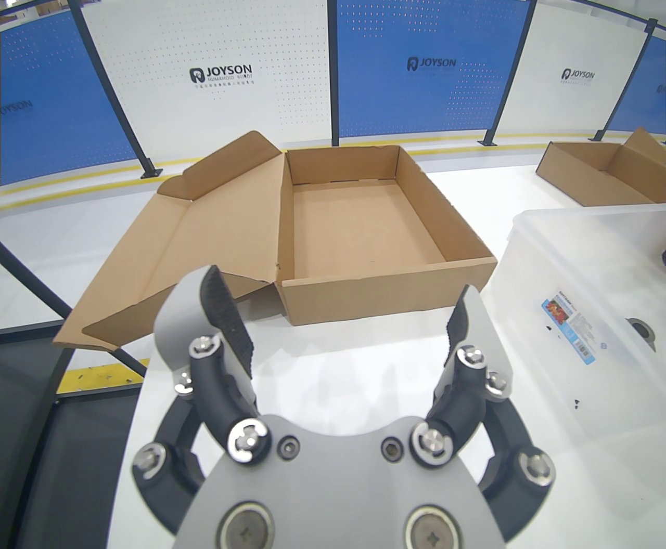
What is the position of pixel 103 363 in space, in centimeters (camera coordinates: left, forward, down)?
(83.3, 85.1, 31.9)

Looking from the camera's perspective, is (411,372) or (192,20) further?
(192,20)

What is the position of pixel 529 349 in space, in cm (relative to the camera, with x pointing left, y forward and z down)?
(-20.0, 24.5, 7.6)

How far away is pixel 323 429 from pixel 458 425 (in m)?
0.18

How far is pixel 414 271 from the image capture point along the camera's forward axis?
9.31 inches

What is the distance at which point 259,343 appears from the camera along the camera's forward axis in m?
0.27

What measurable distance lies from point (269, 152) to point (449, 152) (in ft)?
6.63

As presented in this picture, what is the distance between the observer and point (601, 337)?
0.17m

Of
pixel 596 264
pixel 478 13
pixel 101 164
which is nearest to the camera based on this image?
pixel 596 264

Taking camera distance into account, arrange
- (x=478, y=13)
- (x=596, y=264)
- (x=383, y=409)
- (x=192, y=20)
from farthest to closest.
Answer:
(x=478, y=13) > (x=192, y=20) > (x=596, y=264) > (x=383, y=409)

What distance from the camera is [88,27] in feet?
3.90

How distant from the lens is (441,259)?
0.34 meters

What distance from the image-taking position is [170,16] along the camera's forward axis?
49.57 inches

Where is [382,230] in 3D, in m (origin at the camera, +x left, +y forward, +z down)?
(-0.076, 0.389, -0.070)

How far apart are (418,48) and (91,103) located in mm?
2159

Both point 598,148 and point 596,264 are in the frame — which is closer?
point 596,264

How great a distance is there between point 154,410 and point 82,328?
0.11 metres

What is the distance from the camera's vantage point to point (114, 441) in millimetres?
598

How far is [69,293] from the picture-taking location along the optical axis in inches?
39.55

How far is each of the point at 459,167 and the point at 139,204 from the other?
88.65 inches

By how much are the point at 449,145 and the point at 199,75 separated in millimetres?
1886

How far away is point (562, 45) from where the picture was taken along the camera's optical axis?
1.61 m

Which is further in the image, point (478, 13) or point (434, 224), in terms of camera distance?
point (478, 13)
